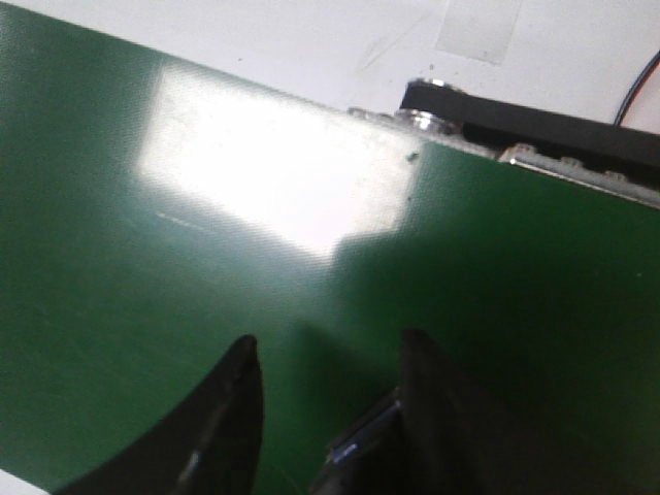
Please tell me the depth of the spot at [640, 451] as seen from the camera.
0.145 meters
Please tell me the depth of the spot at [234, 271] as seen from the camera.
0.163 meters
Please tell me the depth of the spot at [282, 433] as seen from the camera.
0.158 meters
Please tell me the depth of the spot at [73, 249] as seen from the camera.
0.170 meters
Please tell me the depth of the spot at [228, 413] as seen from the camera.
0.085 meters
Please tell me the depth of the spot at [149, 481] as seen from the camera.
0.065 meters
